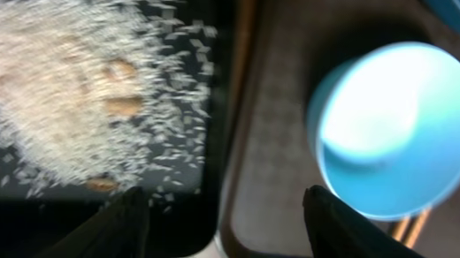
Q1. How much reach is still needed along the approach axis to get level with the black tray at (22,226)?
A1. 67 millimeters ahead.

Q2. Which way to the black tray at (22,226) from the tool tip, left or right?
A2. Going by the photo, left.

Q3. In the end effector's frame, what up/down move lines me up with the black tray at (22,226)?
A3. Move the gripper 95 millimeters down.

